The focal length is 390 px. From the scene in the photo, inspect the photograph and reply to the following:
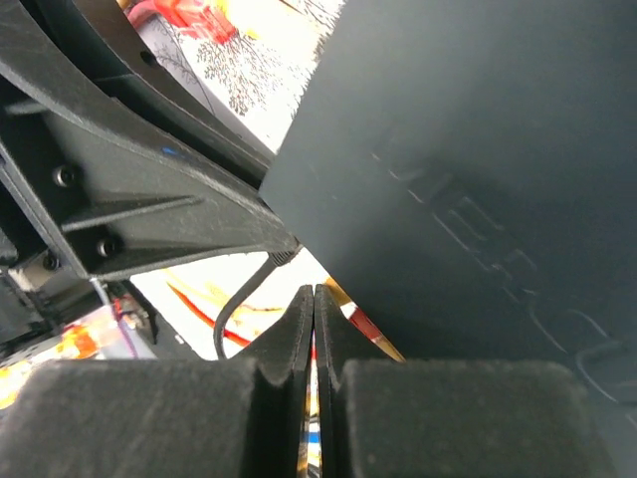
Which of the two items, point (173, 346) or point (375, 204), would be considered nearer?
point (375, 204)

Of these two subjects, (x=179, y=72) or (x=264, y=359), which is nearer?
(x=264, y=359)

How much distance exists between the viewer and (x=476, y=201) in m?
0.080

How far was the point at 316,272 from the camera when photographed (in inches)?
6.79

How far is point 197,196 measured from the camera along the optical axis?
12.9 cm

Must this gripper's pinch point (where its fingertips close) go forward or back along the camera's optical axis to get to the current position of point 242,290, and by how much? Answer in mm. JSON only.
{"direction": "forward", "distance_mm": 53}

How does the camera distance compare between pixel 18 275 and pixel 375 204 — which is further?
pixel 18 275

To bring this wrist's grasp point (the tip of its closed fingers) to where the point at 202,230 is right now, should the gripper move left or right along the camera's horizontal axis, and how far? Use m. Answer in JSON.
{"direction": "left", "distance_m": 0.039}

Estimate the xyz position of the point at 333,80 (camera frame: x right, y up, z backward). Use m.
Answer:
(0.003, 0.037, -0.088)

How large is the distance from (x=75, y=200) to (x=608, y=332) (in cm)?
15.4

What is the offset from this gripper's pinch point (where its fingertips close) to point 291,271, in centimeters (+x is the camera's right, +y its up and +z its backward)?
(-1.2, 0.6, -3.6)

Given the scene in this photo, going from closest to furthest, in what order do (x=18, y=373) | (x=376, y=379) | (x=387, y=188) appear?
(x=376, y=379) < (x=387, y=188) < (x=18, y=373)

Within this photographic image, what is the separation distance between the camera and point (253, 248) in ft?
0.450

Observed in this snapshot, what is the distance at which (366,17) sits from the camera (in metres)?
0.076

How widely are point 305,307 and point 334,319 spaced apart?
14 mm

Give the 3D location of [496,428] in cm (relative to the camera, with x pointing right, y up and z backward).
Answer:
(1.4, -1.5, -3.0)

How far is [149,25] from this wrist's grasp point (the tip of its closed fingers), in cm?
13.8

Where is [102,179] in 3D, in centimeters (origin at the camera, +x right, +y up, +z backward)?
(-7.3, 2.2, -13.1)

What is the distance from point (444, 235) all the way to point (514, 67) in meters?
0.037

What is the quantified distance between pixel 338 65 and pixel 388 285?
57 mm

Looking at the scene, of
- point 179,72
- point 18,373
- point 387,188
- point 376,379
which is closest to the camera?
point 376,379

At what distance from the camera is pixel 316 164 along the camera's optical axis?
10.6 centimetres

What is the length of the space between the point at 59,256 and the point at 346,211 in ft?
0.354

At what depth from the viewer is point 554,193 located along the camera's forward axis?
2.70 inches

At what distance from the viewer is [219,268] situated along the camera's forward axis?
0.769ft

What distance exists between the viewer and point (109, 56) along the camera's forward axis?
0.425 ft
